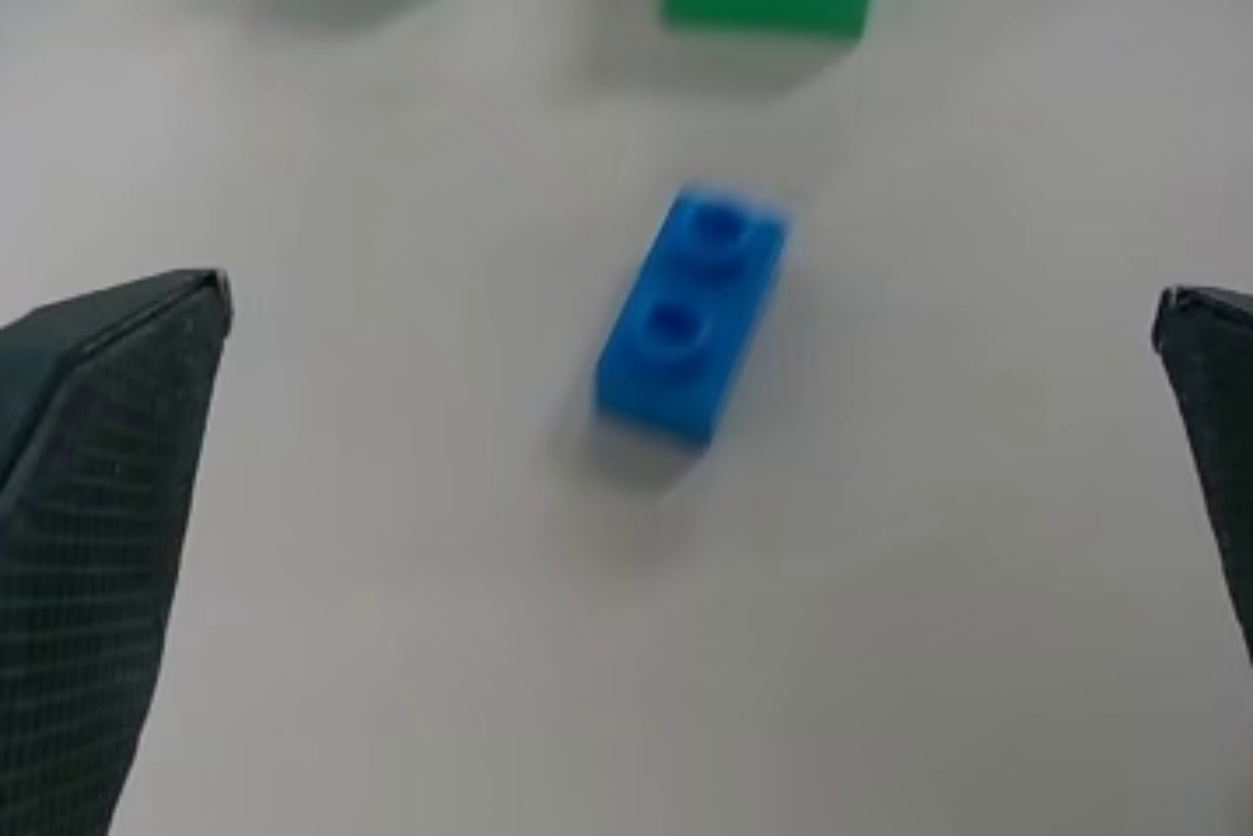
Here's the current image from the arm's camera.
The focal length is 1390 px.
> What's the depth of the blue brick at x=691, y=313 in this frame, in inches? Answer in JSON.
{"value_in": 6.7}
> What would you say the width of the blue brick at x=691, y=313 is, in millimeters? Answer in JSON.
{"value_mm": 17}
